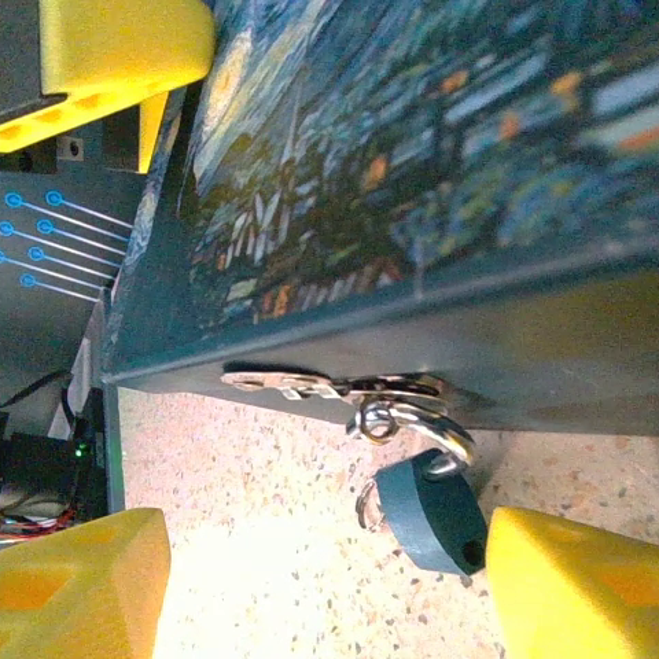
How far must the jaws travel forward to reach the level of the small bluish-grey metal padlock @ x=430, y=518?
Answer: 1.1 cm
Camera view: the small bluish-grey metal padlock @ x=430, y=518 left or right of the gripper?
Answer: right
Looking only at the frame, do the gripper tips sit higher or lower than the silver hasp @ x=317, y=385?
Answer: lower
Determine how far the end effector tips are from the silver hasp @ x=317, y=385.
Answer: 3.2 cm
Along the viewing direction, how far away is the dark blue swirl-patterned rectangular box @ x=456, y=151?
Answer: 4.1 cm
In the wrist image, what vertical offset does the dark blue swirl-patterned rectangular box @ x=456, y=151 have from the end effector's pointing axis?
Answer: up: 6.7 cm
